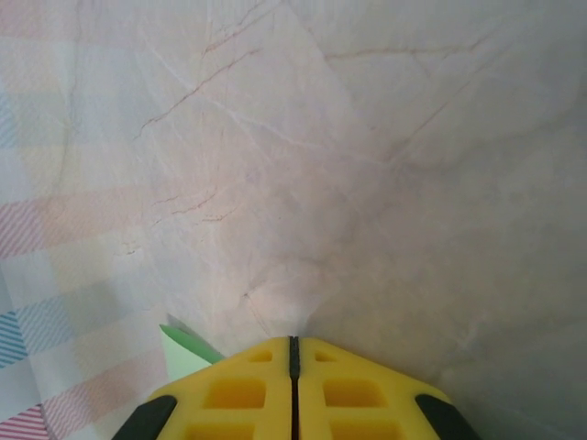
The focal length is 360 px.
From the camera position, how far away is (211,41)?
0.091 metres

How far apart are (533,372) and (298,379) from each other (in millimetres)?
39

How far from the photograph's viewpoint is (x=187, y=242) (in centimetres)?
12.3

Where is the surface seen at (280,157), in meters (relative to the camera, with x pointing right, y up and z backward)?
(-0.002, 0.015, -0.084)

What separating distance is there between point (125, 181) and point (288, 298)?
0.308 feet

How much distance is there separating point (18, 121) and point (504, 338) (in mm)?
308

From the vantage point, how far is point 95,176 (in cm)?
17.0

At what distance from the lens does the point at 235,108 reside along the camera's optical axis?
0.091 m

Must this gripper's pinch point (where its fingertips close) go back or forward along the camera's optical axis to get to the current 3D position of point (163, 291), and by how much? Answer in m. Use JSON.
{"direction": "forward", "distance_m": 0.054}

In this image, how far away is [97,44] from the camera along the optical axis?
136mm

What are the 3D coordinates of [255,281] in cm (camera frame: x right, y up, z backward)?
(-1.0, -1.7, -10.2)

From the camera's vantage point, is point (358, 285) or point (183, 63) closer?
point (358, 285)

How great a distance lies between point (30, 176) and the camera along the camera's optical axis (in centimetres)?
26.4

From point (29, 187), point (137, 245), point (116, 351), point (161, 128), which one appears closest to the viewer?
point (161, 128)

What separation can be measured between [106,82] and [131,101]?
0.021 metres

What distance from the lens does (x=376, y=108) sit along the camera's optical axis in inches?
2.54

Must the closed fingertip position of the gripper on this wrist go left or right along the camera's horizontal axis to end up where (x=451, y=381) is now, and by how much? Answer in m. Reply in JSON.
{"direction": "right", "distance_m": 0.029}

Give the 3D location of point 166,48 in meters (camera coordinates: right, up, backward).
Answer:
(-0.036, 0.051, -0.106)

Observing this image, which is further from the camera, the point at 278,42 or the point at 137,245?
the point at 137,245

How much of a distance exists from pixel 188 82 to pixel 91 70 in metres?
0.072

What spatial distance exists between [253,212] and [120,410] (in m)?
0.221

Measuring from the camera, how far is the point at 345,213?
0.244 feet

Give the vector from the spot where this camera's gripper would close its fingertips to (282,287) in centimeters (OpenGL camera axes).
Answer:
(-0.3, 1.8, -0.1)

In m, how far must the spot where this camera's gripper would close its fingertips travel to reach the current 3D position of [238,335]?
0.028

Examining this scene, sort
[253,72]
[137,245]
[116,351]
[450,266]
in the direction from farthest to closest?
[116,351] → [137,245] → [253,72] → [450,266]

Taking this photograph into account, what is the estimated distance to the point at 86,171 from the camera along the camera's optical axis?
7.00 inches
